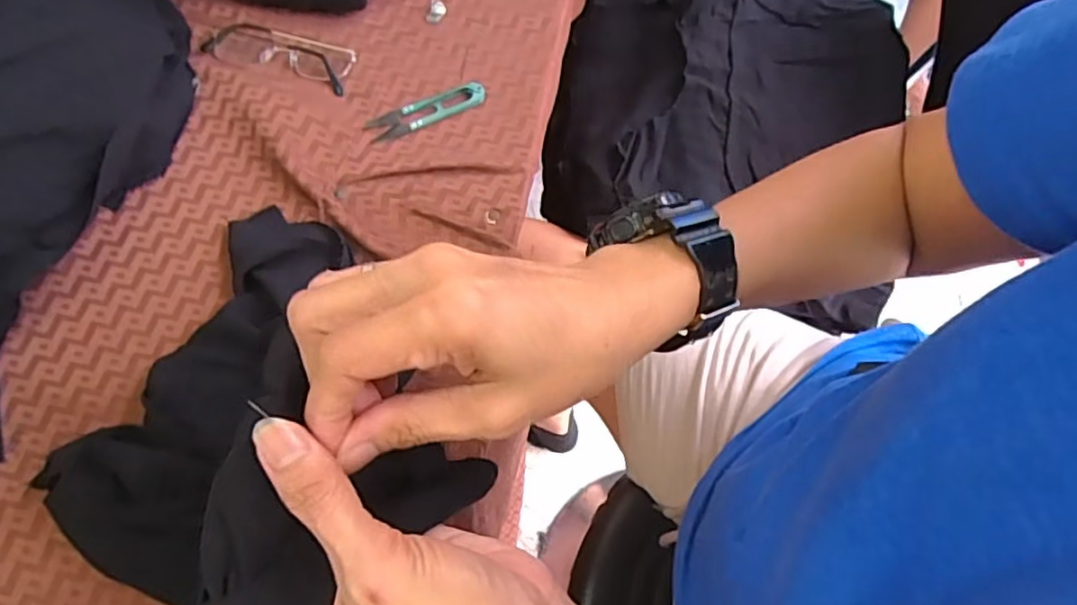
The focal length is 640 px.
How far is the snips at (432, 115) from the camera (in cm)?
52.4
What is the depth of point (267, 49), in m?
0.530
